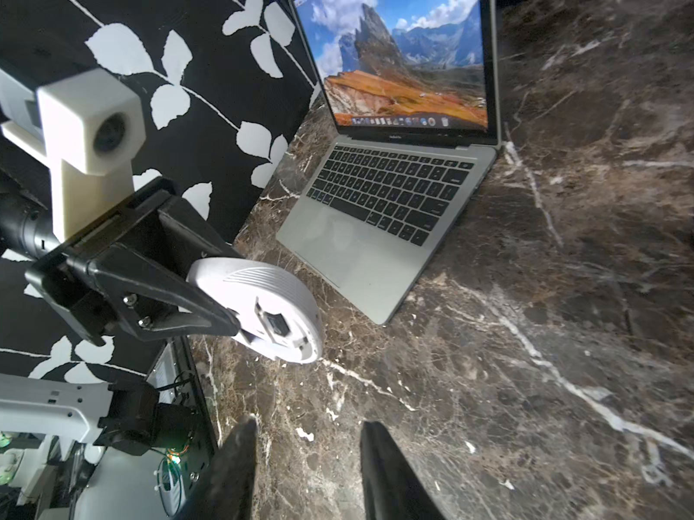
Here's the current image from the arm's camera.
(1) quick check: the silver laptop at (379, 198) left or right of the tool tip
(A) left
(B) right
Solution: B
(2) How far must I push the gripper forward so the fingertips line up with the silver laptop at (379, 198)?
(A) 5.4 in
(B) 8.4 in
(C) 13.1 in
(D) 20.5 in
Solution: C
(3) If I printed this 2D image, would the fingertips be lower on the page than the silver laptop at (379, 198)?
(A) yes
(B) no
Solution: A
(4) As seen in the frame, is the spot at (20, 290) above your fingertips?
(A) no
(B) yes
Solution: B
